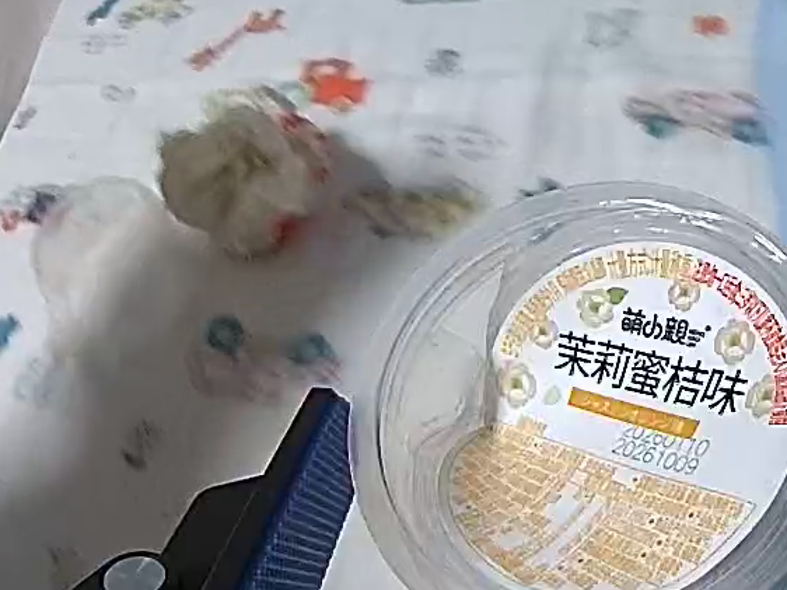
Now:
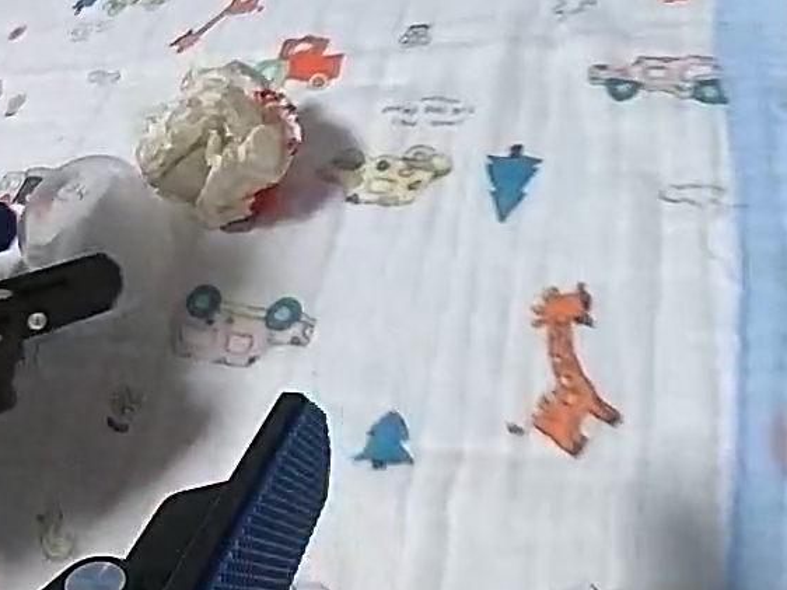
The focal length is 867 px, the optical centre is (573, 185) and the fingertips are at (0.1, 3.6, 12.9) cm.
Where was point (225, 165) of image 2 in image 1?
[248, 192]
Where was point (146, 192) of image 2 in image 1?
[165, 217]
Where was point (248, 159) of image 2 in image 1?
[272, 186]
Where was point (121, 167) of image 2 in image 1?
[138, 190]
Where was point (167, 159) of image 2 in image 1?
[187, 183]
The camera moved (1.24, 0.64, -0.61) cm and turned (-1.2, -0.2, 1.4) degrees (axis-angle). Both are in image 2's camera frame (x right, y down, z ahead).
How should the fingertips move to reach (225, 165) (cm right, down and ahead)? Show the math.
Match in image 1: (248, 192)
Lens distortion: too large to triangulate
Estimated depth ≈ 25.5 cm
Right of the camera ≈ -10.9 cm
Down from the camera ≈ -0.6 cm
From the fingertips = (right, down, depth) − fingertips = (-10.9, -0.6, 25.5) − (0.1, 3.6, 12.9) = (-11.0, -4.2, 12.6) cm
Between the fingers? no
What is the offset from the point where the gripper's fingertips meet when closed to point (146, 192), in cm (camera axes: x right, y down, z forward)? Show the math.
Match in image 1: (165, 217)
Lens distortion: too large to triangulate
Estimated depth ≈ 26.8 cm
Right of the camera ≈ -14.5 cm
Down from the camera ≈ 0.2 cm
From the fingertips = (right, down, depth) − fingertips = (-14.5, 0.2, 26.8) − (0.1, 3.6, 12.9) = (-14.6, -3.4, 13.9) cm
Between the fingers? no
